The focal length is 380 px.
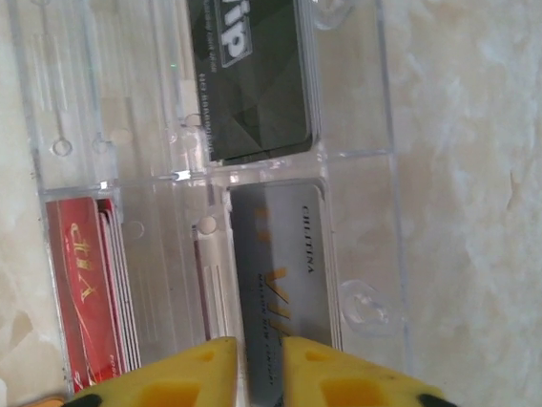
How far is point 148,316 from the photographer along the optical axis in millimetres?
171

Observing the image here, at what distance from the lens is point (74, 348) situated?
0.146m

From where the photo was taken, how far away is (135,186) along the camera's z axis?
0.169m

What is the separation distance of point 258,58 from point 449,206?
191 millimetres

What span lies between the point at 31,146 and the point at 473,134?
25.7 cm

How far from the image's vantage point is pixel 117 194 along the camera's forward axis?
0.166 metres

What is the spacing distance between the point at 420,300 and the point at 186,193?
0.530 feet

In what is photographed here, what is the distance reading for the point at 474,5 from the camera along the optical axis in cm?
25.2

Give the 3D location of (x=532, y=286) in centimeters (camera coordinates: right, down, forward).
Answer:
(19.5, 6.2, 28.2)

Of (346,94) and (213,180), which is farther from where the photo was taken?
(346,94)

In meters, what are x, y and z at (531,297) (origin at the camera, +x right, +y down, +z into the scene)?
(0.193, 0.070, 0.281)

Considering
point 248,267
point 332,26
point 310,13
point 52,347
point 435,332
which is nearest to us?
point 310,13

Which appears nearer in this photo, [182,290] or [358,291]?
[182,290]

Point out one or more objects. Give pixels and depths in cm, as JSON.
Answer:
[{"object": "silver card", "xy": [282, 287], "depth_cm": 10.7}]

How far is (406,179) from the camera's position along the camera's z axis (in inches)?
9.11

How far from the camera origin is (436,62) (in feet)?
0.787

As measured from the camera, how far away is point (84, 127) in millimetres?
160

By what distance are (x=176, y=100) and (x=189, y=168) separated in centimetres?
3.2
